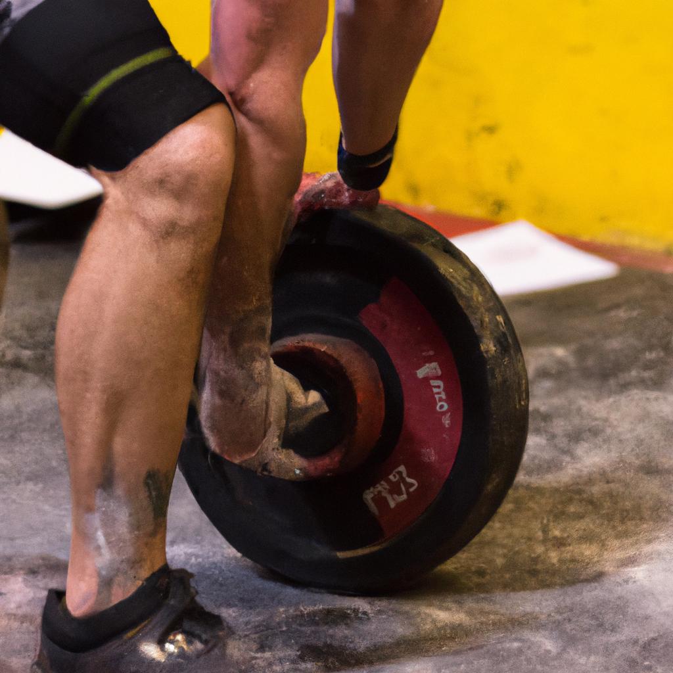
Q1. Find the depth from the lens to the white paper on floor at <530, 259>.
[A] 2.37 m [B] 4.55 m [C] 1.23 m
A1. A

